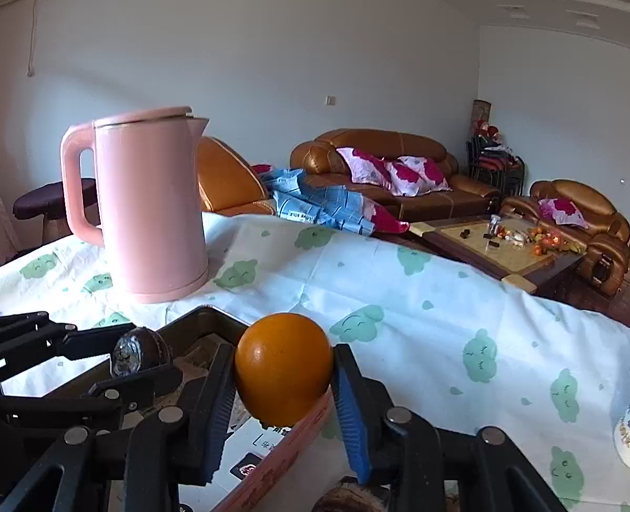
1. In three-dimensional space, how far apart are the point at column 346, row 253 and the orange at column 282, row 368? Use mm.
323
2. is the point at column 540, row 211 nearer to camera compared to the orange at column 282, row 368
no
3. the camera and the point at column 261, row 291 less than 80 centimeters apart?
yes
